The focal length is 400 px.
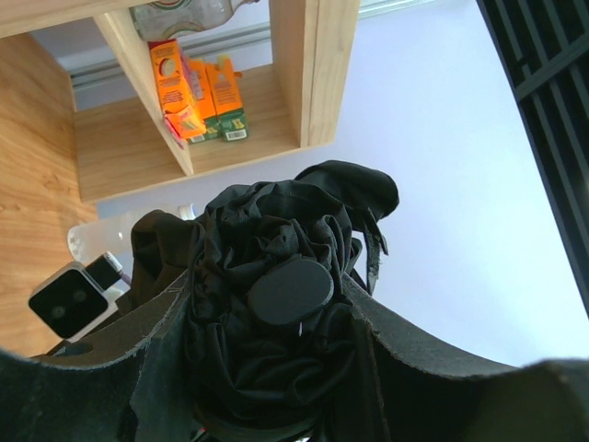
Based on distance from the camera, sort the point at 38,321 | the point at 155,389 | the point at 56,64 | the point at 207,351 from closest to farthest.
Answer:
the point at 155,389 → the point at 207,351 → the point at 38,321 → the point at 56,64

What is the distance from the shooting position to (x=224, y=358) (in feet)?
0.350

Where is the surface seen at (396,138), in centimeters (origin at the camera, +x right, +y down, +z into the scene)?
(21.7, -17.7, 87.3)

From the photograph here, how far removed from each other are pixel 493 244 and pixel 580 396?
35.84 inches

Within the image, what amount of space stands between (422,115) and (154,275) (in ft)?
2.706

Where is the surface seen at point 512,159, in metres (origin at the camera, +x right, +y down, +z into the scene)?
(0.468, -0.132, 0.884)

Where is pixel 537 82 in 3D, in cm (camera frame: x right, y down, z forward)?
(135.7, -77.4, 230.0)

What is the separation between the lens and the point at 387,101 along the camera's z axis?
88.3 cm

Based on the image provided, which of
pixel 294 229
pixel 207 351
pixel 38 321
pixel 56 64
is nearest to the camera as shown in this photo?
pixel 207 351

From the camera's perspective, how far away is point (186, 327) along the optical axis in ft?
0.344

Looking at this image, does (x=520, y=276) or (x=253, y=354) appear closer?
(x=253, y=354)

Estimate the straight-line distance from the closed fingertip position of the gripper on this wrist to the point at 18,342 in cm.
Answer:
44.4

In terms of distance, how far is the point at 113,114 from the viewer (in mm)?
765

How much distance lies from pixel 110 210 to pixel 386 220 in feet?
1.898

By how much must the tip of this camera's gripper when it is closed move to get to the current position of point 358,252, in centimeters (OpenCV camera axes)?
(3.5, -0.7, 0.7)

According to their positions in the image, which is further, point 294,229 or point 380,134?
point 380,134

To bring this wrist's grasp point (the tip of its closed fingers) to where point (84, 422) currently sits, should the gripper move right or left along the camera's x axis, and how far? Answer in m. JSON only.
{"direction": "left", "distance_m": 0.018}

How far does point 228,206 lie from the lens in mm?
139

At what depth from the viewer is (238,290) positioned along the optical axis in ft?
0.392

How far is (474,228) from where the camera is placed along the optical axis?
857 millimetres

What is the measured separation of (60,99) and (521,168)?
3.123 ft

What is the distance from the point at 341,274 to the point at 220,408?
54mm

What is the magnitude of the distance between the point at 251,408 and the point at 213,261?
4.3 cm

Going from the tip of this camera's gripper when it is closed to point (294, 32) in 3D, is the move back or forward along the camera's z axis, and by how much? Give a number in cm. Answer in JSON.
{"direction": "forward", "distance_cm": 37.5}

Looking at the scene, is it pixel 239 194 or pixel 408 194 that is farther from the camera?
pixel 408 194

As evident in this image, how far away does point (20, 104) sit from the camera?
0.578m

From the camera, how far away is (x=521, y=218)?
0.868 meters
